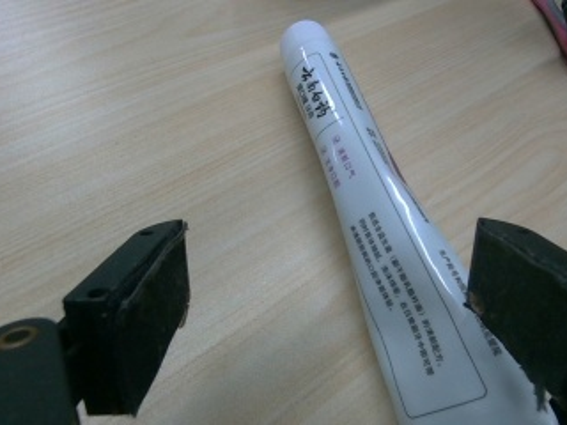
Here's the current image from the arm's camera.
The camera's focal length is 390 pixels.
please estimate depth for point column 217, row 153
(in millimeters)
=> about 178 mm
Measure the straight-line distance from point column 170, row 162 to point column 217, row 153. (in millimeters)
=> about 21 mm
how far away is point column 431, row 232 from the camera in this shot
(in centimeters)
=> about 12.2 cm
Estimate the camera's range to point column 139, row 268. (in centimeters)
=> about 7.4 cm
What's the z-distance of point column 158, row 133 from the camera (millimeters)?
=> about 182 mm
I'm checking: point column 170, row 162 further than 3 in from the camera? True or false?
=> true
